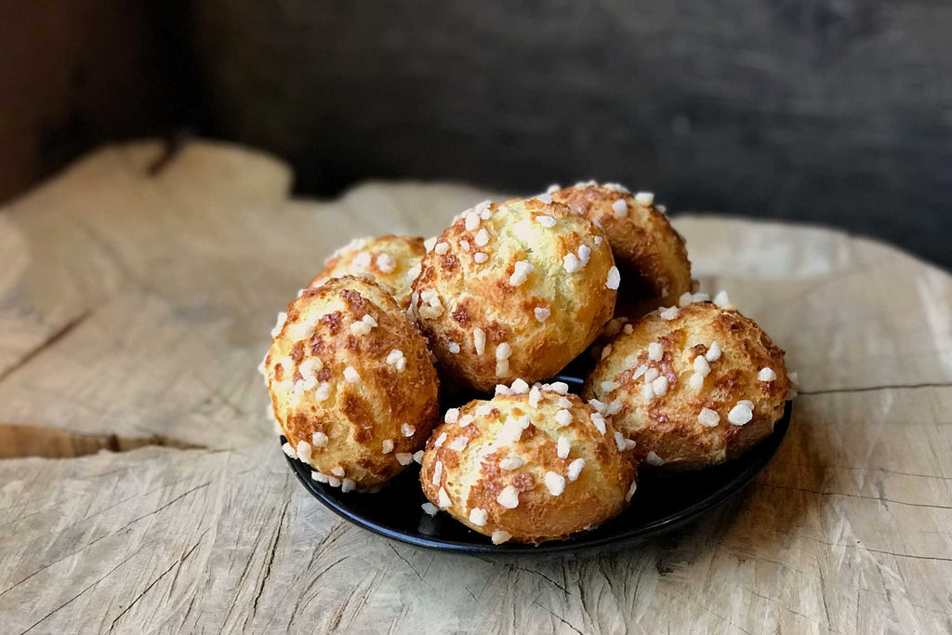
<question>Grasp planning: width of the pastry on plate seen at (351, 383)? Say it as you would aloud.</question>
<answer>five centimetres</answer>
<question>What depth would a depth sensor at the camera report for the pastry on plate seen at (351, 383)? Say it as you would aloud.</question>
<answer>thirty-three centimetres</answer>
